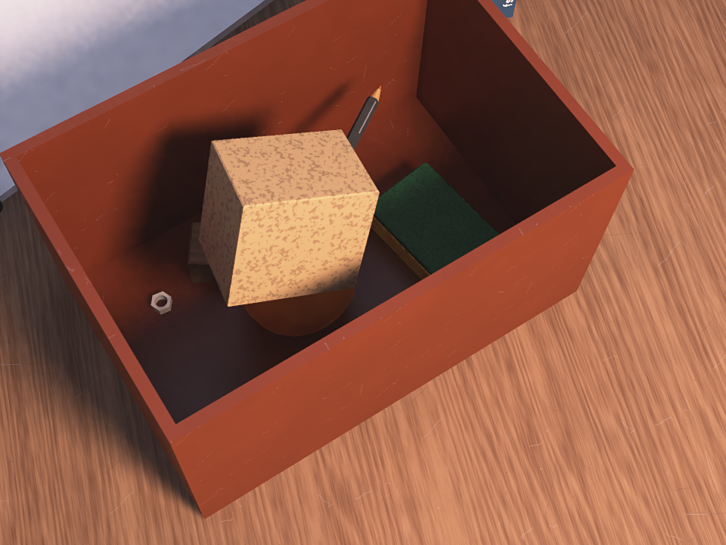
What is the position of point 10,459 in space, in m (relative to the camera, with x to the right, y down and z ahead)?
(-0.230, 0.122, 0.747)

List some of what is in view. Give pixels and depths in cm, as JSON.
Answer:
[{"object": "box", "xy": [285, 215], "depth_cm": 63.0}, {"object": "sponge", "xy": [428, 222], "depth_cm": 79.3}]

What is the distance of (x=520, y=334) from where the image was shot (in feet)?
2.598

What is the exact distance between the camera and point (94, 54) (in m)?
0.872

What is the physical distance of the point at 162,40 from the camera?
87.9 centimetres

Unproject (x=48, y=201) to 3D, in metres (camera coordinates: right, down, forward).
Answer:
(-0.192, -0.043, 0.701)

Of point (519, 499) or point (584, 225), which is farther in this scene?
point (519, 499)

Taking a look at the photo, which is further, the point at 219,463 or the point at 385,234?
the point at 385,234

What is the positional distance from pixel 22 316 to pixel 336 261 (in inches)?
9.86

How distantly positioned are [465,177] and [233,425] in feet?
1.012

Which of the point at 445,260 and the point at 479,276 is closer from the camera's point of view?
the point at 479,276

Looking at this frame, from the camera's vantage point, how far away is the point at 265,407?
2.033 feet

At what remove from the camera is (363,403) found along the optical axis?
725 mm

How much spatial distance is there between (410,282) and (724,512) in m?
0.258

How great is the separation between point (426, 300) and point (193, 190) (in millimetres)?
233

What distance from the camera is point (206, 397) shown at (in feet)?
2.508

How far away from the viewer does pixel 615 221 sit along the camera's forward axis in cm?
83.1

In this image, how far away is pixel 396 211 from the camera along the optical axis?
2.613ft
